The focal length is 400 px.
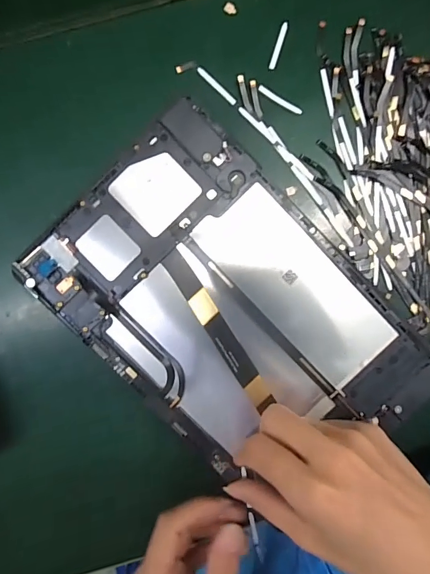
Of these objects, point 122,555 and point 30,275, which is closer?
point 30,275

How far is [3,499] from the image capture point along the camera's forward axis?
26.7cm

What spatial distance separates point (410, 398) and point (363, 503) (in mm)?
89

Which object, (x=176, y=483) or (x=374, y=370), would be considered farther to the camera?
(x=176, y=483)

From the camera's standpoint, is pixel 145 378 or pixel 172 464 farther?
pixel 172 464

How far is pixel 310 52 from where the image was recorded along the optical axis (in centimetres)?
26.9

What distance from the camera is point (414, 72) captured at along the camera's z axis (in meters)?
0.267

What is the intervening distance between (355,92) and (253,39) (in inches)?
2.96

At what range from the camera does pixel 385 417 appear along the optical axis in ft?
0.815

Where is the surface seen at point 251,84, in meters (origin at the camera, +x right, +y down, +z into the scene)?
(0.024, -0.130, 0.266)

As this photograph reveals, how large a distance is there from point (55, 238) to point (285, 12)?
206mm

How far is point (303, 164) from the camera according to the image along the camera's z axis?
27.0 centimetres

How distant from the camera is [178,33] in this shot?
26.8 cm

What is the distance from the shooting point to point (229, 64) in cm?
27.0

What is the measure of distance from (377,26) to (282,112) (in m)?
0.083

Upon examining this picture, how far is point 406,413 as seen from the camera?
0.247 meters

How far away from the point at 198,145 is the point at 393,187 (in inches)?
5.17

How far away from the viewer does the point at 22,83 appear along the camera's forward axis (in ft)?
0.897

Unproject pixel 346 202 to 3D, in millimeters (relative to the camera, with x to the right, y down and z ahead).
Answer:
(88, -56, 269)

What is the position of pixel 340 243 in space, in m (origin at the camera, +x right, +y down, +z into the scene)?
(0.085, -0.029, 0.272)

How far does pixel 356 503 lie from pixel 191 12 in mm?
301
